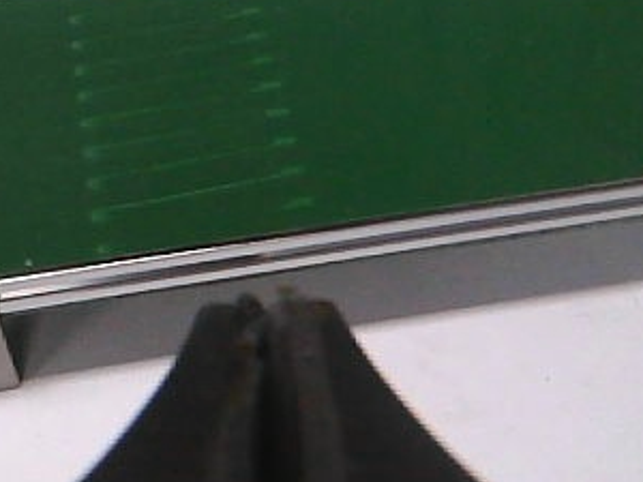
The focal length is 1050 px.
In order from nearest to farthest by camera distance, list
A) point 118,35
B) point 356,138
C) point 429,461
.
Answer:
point 429,461, point 356,138, point 118,35

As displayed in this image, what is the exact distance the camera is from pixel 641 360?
0.431m

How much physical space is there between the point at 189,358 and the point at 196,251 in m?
0.265

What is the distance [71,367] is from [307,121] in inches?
5.29

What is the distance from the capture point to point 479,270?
452mm

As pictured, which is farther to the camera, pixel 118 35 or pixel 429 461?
pixel 118 35

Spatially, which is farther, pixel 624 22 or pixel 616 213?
pixel 624 22

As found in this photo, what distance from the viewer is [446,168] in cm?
39.3

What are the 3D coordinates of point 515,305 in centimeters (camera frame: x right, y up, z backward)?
(8.0, -2.6, -44.4)

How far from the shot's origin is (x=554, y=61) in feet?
1.401

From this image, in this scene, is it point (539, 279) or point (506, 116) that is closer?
point (506, 116)

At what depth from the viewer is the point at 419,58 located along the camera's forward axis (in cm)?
42.5

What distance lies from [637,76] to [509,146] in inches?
2.65

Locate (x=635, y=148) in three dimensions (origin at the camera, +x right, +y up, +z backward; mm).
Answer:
(118, 35, -402)

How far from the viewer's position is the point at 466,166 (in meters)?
0.394

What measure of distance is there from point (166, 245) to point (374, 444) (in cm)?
28.5

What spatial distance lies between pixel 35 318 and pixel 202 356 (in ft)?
1.106

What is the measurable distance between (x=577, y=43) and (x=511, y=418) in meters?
0.153

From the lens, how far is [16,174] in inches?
15.05

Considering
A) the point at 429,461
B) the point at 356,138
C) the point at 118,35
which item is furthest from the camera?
the point at 118,35

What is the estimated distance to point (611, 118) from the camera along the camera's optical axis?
1.345ft

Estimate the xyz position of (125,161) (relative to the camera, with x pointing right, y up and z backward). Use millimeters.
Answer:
(-73, 29, -389)

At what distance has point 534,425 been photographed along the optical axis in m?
0.414
